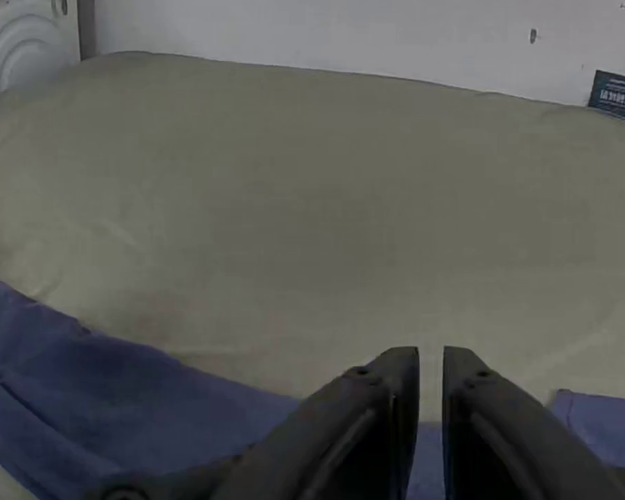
Query: Give me the direct distance from pixel (x=337, y=21) to pixel (x=605, y=5). I need it in inches.
Result: 31.6 in
Query: Depth reading at pixel (x=205, y=65)? I need it in inches.
Result: 42.6 in
Query: What's the distance from my viewpoint to pixel (x=605, y=5)? I need it in inches.
Result: 28.6 in
Query: How much distance separates the camera from pixel (x=337, y=21)? I need it in inches.
Result: 40.3 in
Query: Would you say pixel (x=352, y=417) is behind pixel (x=181, y=240), depth-wise, from the camera's view? Reply YES or NO.
Result: NO
Query: Find the depth of pixel (x=296, y=127). I need it in inches.
Result: 25.8 in
Query: Give an estimate of the distance between pixel (x=352, y=417) and pixel (x=296, y=127). I need it in inches.
Result: 24.7 in
